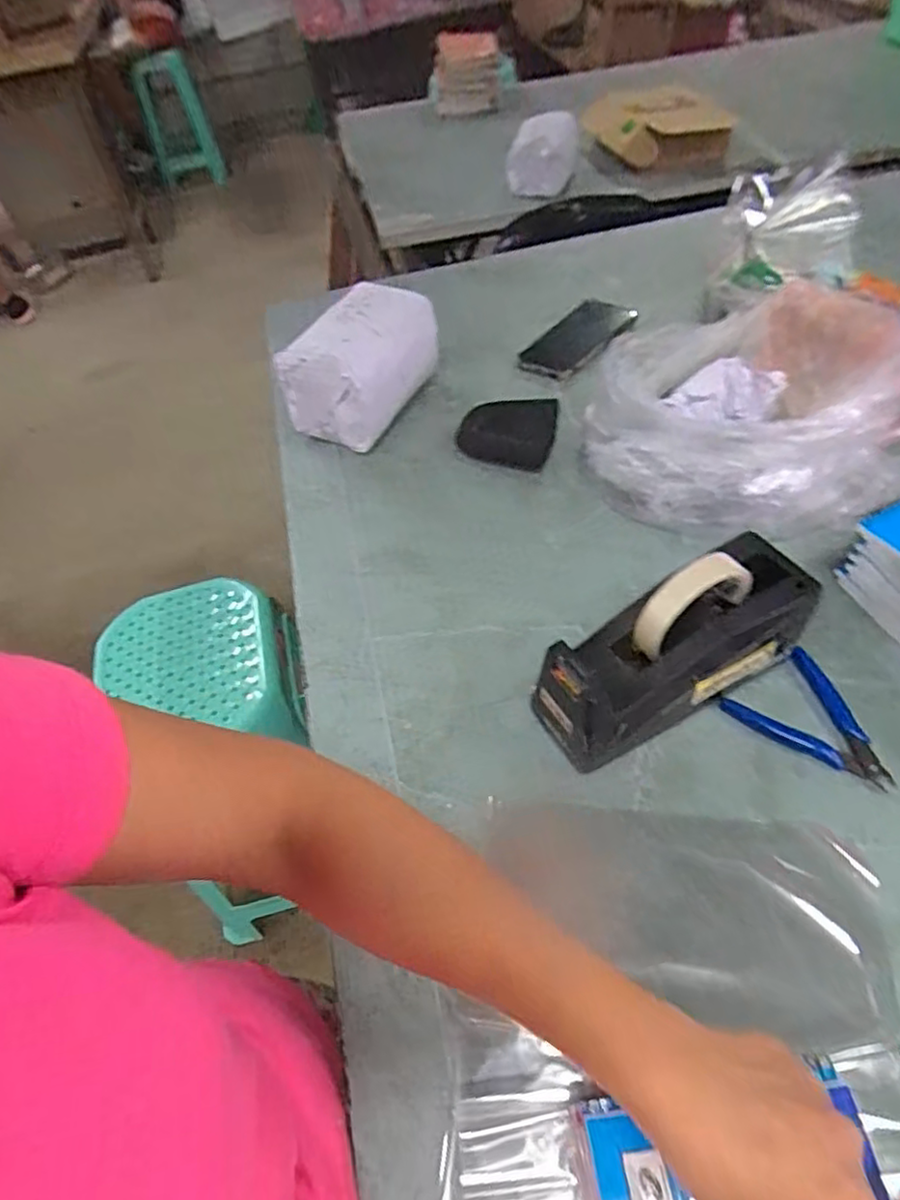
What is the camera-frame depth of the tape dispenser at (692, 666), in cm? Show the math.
Opposite edges: (543, 728), (805, 570)
Real span across the line of sight: about 22.5 cm
Span in the image = sqrt((805 - 543)^2 + (728 - 570)^2) = 306 px
Focal length: about 650 px
Depth = focal length * real span / span in the image = 650 * 22.5 / 306 = 47.8 cm
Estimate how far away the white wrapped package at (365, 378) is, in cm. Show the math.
Opposite edges: (293, 428), (432, 305)
Real span across the line of sight: about 22.2 cm
Span in the image = sqrt((432 - 293)^2 + (428 - 305)^2) = 186 px
Depth = focal length * real span / span in the image = 650 * 22.2 / 186 = 77.6 cm
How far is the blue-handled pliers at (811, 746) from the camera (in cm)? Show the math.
Opposite edges: (793, 650), (891, 785)
Real span across the line of sight: about 12.9 cm
Span in the image = sqrt((891 - 793)^2 + (785 - 650)^2) = 167 px
Depth = focal length * real span / span in the image = 650 * 12.9 / 167 = 50.2 cm
